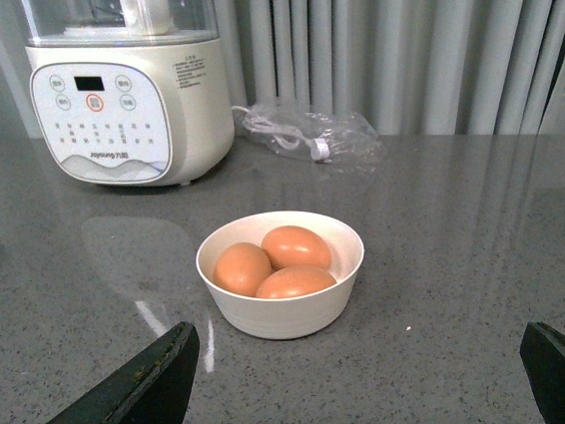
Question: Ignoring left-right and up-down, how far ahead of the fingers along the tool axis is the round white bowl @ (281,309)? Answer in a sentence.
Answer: Moving straight along its axis, the tool tip reaches the level of the round white bowl @ (281,309) after 0.113 m.

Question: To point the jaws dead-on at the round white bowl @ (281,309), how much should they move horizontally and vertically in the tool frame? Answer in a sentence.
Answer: The in-plane displacement from the gripper axis to the round white bowl @ (281,309) amounts to 0.032 m left and 0.085 m down.

